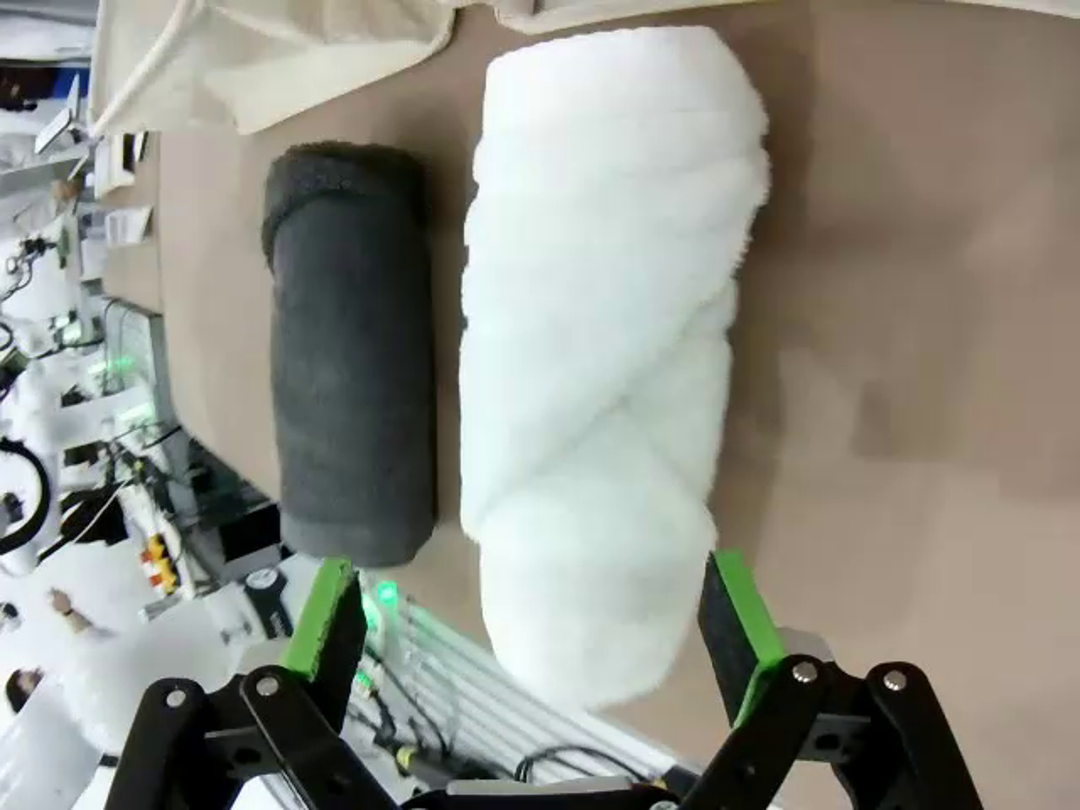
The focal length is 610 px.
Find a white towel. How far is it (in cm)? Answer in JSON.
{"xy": [616, 338], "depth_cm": 15.9}
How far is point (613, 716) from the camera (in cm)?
28.1
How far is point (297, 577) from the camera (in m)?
0.68
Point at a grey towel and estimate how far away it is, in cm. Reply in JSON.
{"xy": [351, 355], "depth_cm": 26.6}
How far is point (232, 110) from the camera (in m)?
0.36
